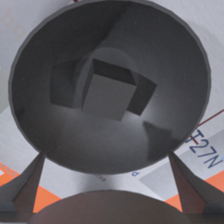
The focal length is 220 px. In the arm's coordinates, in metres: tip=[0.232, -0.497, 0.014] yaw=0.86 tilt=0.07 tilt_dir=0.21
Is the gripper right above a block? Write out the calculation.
Block: pixel (107, 90)
Where the gripper would land: (101, 95)
Gap right in the picture ≈ 0.007 m
Gap up in the picture ≈ 0.006 m
Picture right, in the arm's axes = (cos(yaw), sin(yaw)) = (cos(0.86), sin(0.86)) = (0.652, 0.758)
Picture up, in the arm's axes = (-sin(yaw), cos(yaw)) = (-0.758, 0.652)
Move = gap right × picture right + gap up × picture up = 0.007 × (0.652, 0.758) + 0.006 × (-0.758, 0.652) = (0.000, 0.009) m
Goal = tip + move = (0.232, -0.497) + (0.000, 0.009) = (0.232, -0.488) m
Distance to move = √(0.000² + 0.009²) = 0.009 m
Lined up (within 0.02 m)? 0.009 < 0.02, so yes
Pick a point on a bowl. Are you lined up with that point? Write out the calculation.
Bowl: pixel (121, 42)
Where the gripper would land: (101, 95)
Gap right in the picture ≈ 0.024 m
Gap up in the picture ≈ 0.042 m
Picture right, in the arm's axes = (cos(yaw), sin(yaw)) = (cos(0.86), sin(0.86)) = (0.652, 0.758)
Picture up, in the arm's axes = (-sin(yaw), cos(yaw)) = (-0.758, 0.652)
Move = gap right × picture right + gap up × picture up = 0.024 × (0.652, 0.758) + 0.042 × (-0.758, 0.652) = (-0.016, 0.046) m
Goal = tip + move = (0.232, -0.497) + (-0.016, 0.046) = (0.216, -0.451) m
Distance to move = √((-0.016)² + 0.046²) = 0.049 m
Lined up (within 0.02 m)? 0.049 ≥ 0.02, so no
